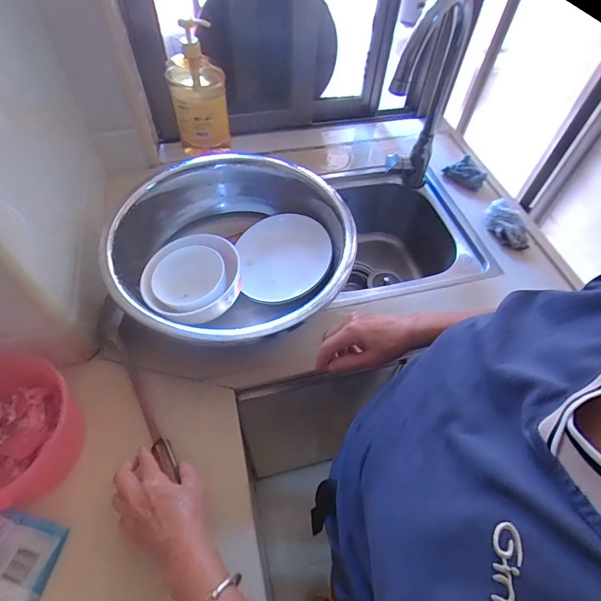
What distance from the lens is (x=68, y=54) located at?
64.8 cm

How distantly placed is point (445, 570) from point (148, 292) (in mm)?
506

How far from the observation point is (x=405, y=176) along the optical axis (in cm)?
89.0

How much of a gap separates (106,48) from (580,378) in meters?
0.816

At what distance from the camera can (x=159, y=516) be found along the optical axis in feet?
1.313

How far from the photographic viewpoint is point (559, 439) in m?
0.191

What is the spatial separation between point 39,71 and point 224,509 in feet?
2.548

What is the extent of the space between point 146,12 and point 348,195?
1.746ft

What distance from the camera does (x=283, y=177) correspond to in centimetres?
70.3

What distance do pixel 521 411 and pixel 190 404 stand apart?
0.454m

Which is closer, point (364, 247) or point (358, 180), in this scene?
point (358, 180)

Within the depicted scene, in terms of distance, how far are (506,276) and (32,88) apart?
3.052 feet

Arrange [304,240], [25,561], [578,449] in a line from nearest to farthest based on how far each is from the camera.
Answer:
[578,449], [25,561], [304,240]

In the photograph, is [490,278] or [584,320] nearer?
[584,320]

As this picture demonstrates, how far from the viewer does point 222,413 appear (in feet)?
1.862

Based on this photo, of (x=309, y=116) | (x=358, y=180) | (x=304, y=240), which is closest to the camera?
(x=304, y=240)

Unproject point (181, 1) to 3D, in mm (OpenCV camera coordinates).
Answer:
(-271, -681, 869)

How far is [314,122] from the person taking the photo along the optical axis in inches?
39.98

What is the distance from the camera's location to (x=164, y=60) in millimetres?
796

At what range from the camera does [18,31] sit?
0.617 m

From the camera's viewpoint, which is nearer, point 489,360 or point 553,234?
point 489,360

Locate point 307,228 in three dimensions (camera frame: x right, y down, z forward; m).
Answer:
(0.012, -0.130, 0.688)

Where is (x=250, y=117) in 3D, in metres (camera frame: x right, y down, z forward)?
(-0.124, -0.459, 0.959)
